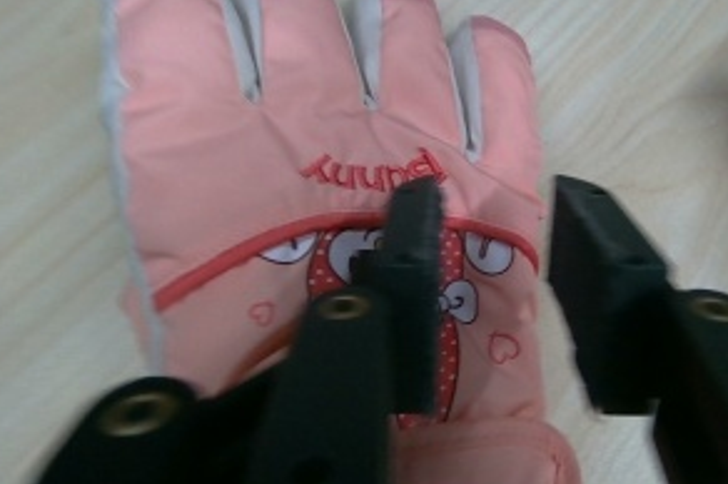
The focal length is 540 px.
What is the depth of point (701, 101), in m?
0.18
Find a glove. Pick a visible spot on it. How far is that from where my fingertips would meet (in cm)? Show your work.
Where the fingertips would meet: at (498, 218), depth ≈ 11.2 cm
Glove: at (275, 130), depth ≈ 11.7 cm
Ahead = object depth - fingertip depth = 11.7 - 11.2 = 0.5 cm
Right of the fingertips ≈ -4.8 cm
Down from the fingertips ≈ -1.9 cm
Distance = √(ahead² + right² + down²) = √(0.5² + (-4.8)² + (-1.9)²) = 5.2 cm
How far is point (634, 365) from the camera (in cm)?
7.8
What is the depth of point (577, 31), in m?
0.18
